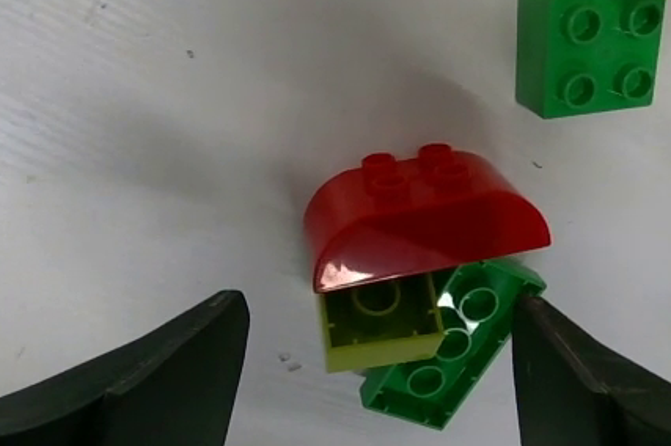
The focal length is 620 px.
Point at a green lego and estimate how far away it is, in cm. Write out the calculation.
Pixel: (588, 36)
Opposite edges: (517, 48), (656, 52)
Apparent size = sqrt((656 - 517)^2 + (52 - 48)^2) = 139 px
True size: about 3.5 cm
Depth = focal length * true size / apparent size = 620 * 3.5 / 139 = 15.6 cm
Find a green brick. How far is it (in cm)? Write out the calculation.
Pixel: (379, 324)
Opposite edges: (324, 333), (438, 313)
Apparent size = sqrt((438 - 324)^2 + (333 - 313)^2) = 116 px
True size: about 3.1 cm
Depth = focal length * true size / apparent size = 620 * 3.1 / 116 = 16.6 cm
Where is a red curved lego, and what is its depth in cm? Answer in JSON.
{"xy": [431, 211], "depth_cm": 15.1}
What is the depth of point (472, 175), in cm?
16.3
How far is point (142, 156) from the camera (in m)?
0.161
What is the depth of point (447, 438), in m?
0.232
